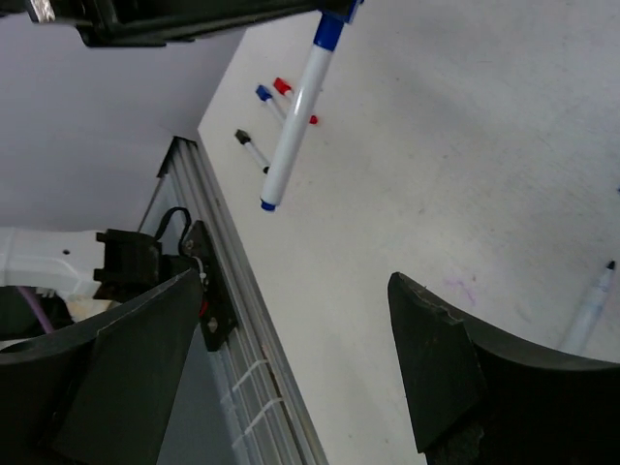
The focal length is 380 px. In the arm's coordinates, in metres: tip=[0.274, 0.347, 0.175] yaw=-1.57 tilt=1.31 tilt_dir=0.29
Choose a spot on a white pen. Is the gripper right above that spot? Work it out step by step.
White pen: pixel (588, 314)
Spot straight below the gripper: (474, 310)
Error right in the picture ≈ 0.064 m
Error up in the picture ≈ -0.007 m
Picture right, in the arm's axes = (cos(yaw), sin(yaw)) = (cos(-1.57), sin(-1.57)) = (0.001, -1.000)
Picture up, in the arm's axes = (-sin(yaw), cos(yaw)) = (1.000, 0.001)
Move = error right × picture right + error up × picture up = 0.064 × (0.001, -1.000) + (-0.007) × (1.000, 0.001) = (-0.007, -0.064) m
Target = tip + move = (0.274, 0.347) + (-0.007, -0.064) = (0.267, 0.283) m
Length of the move = √((-0.007)² + (-0.064)²) = 0.064 m
Lined up (within 0.02 m)? 0.064 ≥ 0.02, so no
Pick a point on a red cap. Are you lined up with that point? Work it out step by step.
Red cap: pixel (281, 84)
Spot straight below the gripper: (474, 310)
Error right in the picture ≈ -0.198 m
Error up in the picture ≈ 0.288 m
Picture right, in the arm's axes = (cos(yaw), sin(yaw)) = (cos(-1.57), sin(-1.57)) = (0.001, -1.000)
Picture up, in the arm's axes = (-sin(yaw), cos(yaw)) = (1.000, 0.001)
Move = error right × picture right + error up × picture up = -0.198 × (0.001, -1.000) + 0.288 × (1.000, 0.001) = (0.288, 0.198) m
Target = tip + move = (0.274, 0.347) + (0.288, 0.198) = (0.562, 0.545) m
Length of the move = √(0.288² + 0.198²) = 0.349 m
Lined up (within 0.02 m)? 0.349 ≥ 0.02, so no
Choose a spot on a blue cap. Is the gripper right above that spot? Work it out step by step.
Blue cap: pixel (263, 92)
Spot straight below the gripper: (474, 310)
Error right in the picture ≈ -0.231 m
Error up in the picture ≈ 0.294 m
Picture right, in the arm's axes = (cos(yaw), sin(yaw)) = (cos(-1.57), sin(-1.57)) = (0.001, -1.000)
Picture up, in the arm's axes = (-sin(yaw), cos(yaw)) = (1.000, 0.001)
Move = error right × picture right + error up × picture up = -0.231 × (0.001, -1.000) + 0.294 × (1.000, 0.001) = (0.294, 0.231) m
Target = tip + move = (0.274, 0.347) + (0.294, 0.231) = (0.568, 0.578) m
Length of the move = √(0.294² + 0.231²) = 0.374 m
Lined up (within 0.02 m)? 0.374 ≥ 0.02, so no
